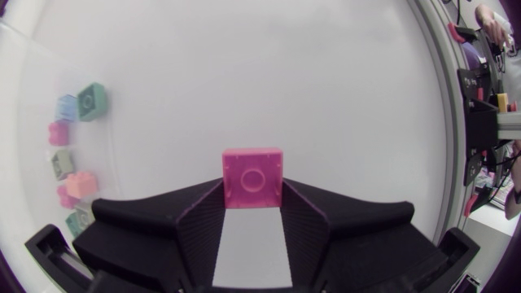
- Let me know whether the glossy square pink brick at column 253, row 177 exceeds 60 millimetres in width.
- no
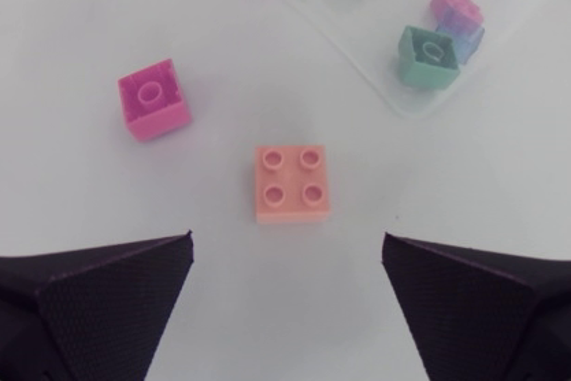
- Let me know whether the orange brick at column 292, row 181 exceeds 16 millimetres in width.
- yes
